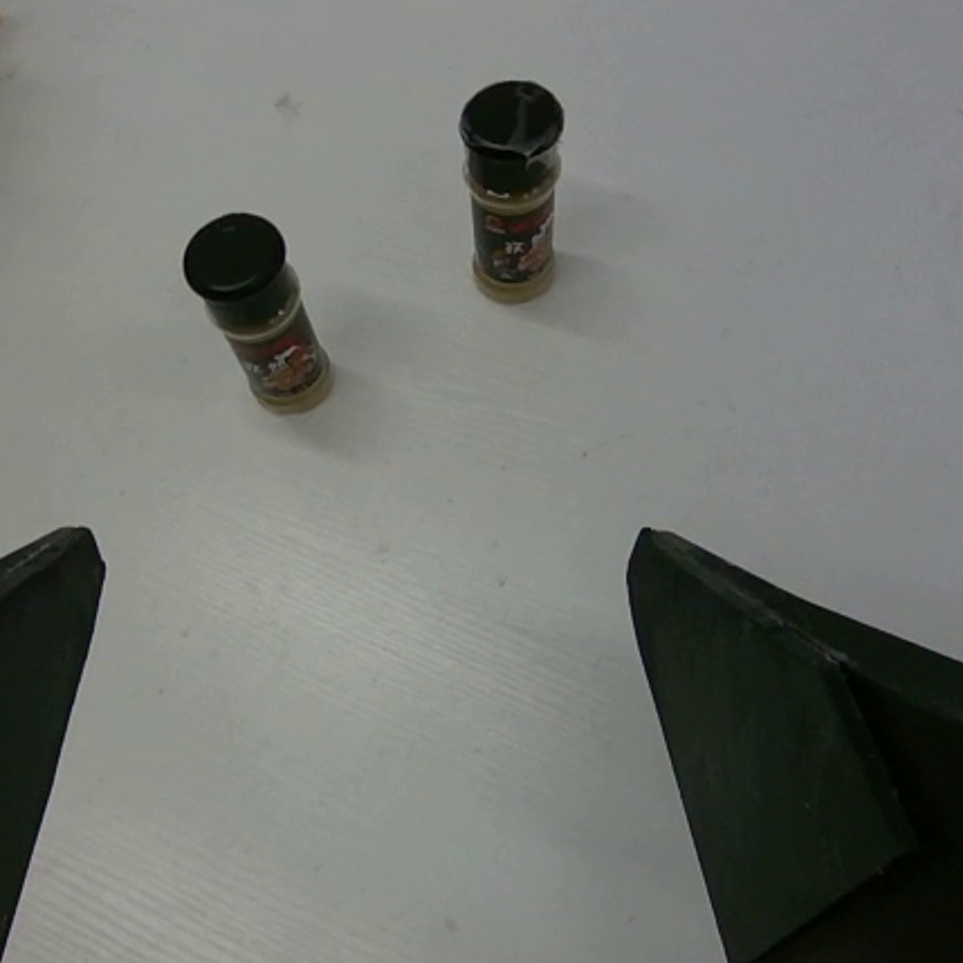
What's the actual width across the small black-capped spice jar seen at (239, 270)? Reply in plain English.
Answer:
3.4 cm wide.
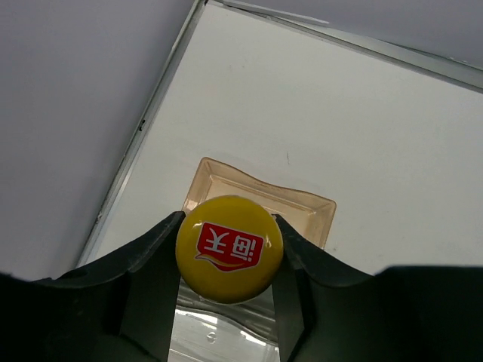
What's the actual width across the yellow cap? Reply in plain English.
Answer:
3.5 cm wide.
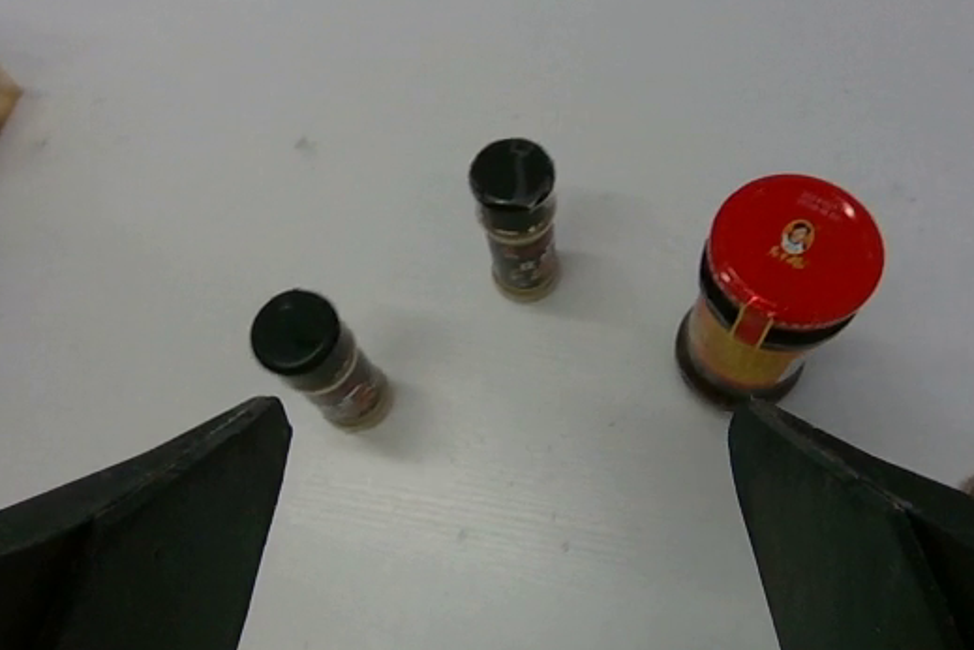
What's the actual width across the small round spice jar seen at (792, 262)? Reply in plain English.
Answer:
5.9 cm wide.
